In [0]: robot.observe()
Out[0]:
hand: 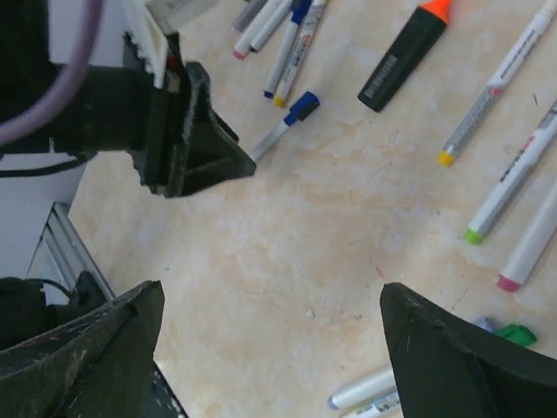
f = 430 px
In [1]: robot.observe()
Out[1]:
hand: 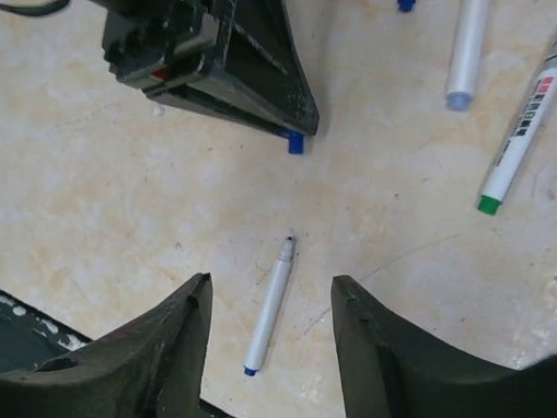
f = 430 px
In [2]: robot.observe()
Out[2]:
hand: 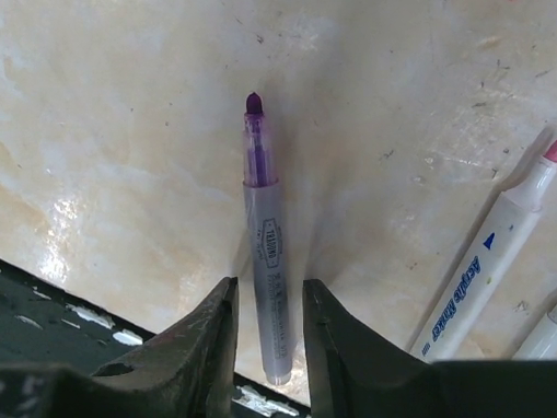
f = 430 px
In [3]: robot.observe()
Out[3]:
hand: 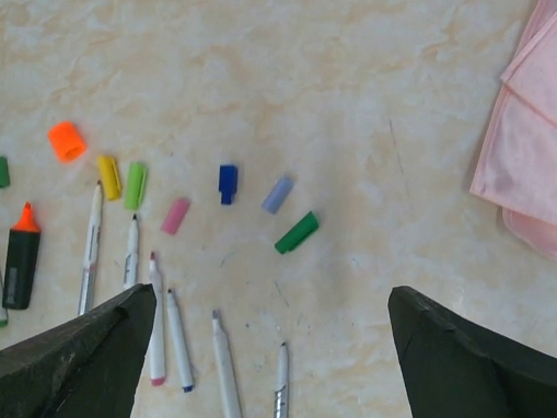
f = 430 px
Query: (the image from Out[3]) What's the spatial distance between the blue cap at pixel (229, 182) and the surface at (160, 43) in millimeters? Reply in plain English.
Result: Looks like 156 mm.
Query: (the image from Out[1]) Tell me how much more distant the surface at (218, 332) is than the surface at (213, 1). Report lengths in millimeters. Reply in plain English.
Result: Just about 99 mm.
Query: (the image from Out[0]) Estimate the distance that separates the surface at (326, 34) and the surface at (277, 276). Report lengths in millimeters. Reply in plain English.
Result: Roughly 214 mm.
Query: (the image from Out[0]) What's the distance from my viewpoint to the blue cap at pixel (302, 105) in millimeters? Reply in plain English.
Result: About 364 mm.
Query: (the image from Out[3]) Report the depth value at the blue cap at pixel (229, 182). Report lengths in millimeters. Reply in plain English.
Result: Maybe 365 mm.
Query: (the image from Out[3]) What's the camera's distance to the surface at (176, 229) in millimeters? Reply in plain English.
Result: Approximately 376 mm.
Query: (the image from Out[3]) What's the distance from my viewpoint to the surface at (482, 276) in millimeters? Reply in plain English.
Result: About 322 mm.
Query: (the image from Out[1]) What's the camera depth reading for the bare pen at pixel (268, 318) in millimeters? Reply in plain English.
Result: Looks like 244 mm.
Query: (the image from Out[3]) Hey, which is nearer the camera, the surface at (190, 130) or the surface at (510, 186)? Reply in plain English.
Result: Going with the surface at (510, 186).
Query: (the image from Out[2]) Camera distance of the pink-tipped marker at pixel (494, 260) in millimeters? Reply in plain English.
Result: Close to 124 mm.
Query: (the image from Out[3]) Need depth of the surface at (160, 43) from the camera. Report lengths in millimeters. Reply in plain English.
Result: 410 mm or so.
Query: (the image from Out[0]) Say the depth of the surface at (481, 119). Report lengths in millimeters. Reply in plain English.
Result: Around 266 mm.
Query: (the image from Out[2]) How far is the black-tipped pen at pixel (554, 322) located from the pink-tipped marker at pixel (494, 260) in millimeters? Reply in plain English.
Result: Roughly 35 mm in a straight line.
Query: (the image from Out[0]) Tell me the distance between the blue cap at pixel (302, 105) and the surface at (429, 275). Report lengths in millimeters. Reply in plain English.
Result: It comes to 177 mm.
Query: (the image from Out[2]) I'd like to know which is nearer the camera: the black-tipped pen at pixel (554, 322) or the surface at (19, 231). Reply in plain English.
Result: The closer one is the black-tipped pen at pixel (554, 322).
